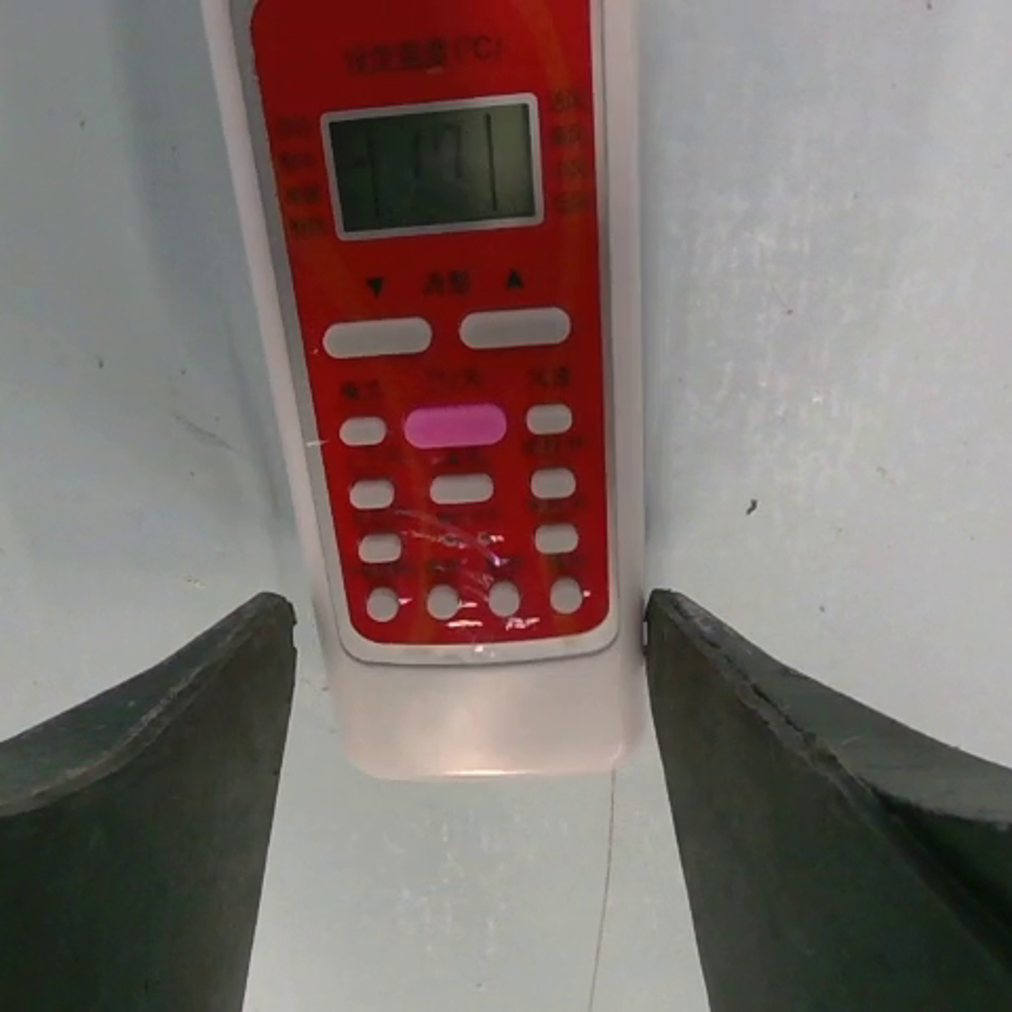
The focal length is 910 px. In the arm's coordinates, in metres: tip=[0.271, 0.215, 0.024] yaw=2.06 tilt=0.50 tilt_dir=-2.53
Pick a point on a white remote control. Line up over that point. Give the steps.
White remote control: pixel (431, 117)
Where the gripper would land: (470, 614)
Offset right in the picture ≈ -0.004 m
Offset up in the picture ≈ 0.075 m
Picture right, in the arm's axes = (cos(yaw), sin(yaw)) = (cos(2.06), sin(2.06)) = (-0.470, 0.883)
Picture up, in the arm's axes = (-sin(yaw), cos(yaw)) = (-0.883, -0.470)
Move = offset right × picture right + offset up × picture up = -0.004 × (-0.470, 0.883) + 0.075 × (-0.883, -0.470) = (-0.064, -0.039) m
Goal = tip + move = (0.271, 0.215) + (-0.064, -0.039) = (0.207, 0.176) m
Length of the move = √((-0.064)² + (-0.039)²) = 0.075 m
Already lined up (within 0.02 m)? 0.075 ≥ 0.02, so no
